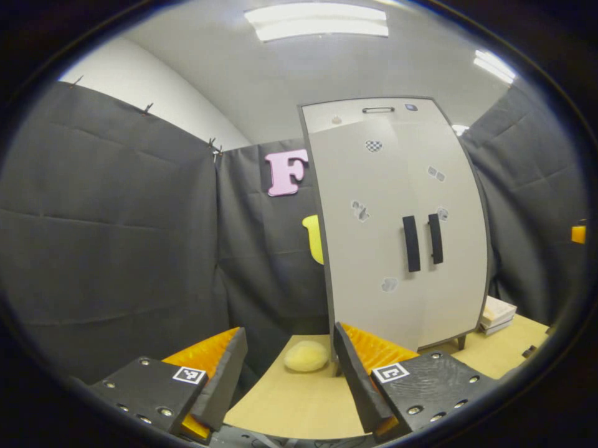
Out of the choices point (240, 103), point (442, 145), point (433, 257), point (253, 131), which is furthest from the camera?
point (253, 131)

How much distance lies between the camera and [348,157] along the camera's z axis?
522 mm

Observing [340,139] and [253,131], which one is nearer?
[340,139]

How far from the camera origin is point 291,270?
44.91 inches

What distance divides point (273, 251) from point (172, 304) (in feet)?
2.189

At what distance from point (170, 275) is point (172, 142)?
2.870 ft

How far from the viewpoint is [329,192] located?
56.1cm

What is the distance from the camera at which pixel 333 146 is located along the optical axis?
553 millimetres

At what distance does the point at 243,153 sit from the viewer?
1337 millimetres

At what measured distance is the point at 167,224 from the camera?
0.818 meters

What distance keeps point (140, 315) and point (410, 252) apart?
960mm

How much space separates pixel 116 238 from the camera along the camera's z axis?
21.15 inches

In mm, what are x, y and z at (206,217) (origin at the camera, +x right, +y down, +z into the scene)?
(-569, -47, 1135)

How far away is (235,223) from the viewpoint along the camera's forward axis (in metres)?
1.206

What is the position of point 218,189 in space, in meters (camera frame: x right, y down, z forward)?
(-0.545, -0.271, 1.267)

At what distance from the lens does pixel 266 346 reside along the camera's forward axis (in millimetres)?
1074

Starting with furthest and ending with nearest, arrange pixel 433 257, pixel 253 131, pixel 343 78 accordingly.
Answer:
pixel 253 131, pixel 343 78, pixel 433 257

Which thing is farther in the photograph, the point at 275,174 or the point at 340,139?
the point at 275,174

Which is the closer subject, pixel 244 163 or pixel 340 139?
pixel 340 139

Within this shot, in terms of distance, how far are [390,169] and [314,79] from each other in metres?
2.513

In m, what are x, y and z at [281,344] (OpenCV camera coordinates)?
(-0.099, 0.889, 1.074)

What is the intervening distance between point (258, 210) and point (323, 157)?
0.740 metres

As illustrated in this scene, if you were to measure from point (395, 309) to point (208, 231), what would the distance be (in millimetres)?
1072
